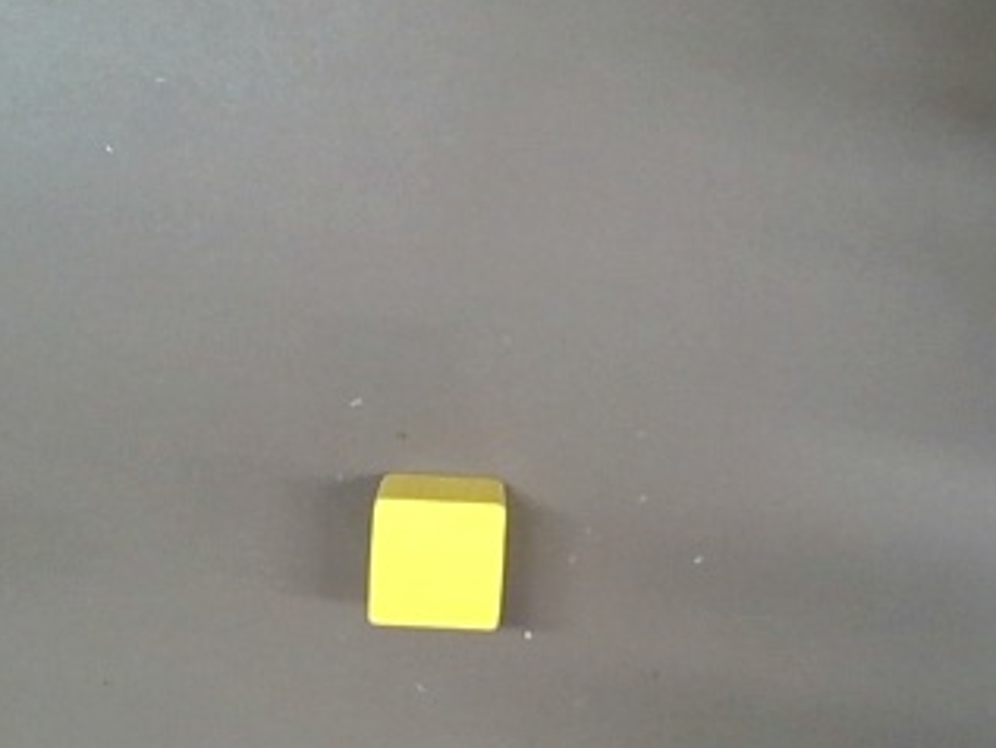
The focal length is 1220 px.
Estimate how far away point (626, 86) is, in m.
0.481
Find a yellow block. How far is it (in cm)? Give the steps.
Pixel: (438, 526)
Endpoints: (371, 548), (503, 556)
Size in the image = √((503 − 371)² + (556 − 548)²) = 132 px
Real size ≈ 5.0 cm
Distance from the camera = focal length × real size / size in the image = 1220 × 5.0 / 132 = 46.2 cm
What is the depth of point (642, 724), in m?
0.516
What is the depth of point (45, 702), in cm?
51.6
